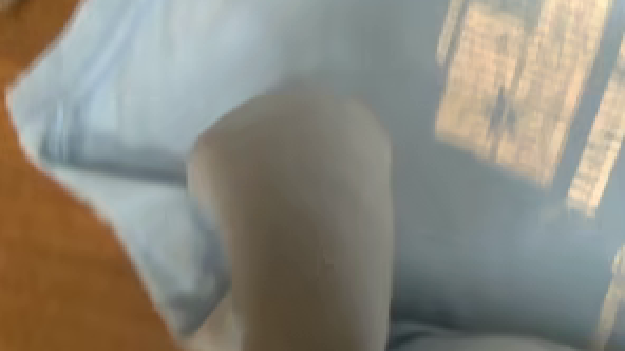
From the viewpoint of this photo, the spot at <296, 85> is 10.6 inches away.
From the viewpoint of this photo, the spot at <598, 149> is 10.0 inches away.
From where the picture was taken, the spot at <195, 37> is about 10.8 inches away.
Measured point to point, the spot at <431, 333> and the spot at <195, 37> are 5.9 inches apart.
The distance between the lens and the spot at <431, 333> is 10.5 inches.
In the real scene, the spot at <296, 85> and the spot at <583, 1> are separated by 4.4 inches, point to point.
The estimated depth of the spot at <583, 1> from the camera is 9.9 inches.
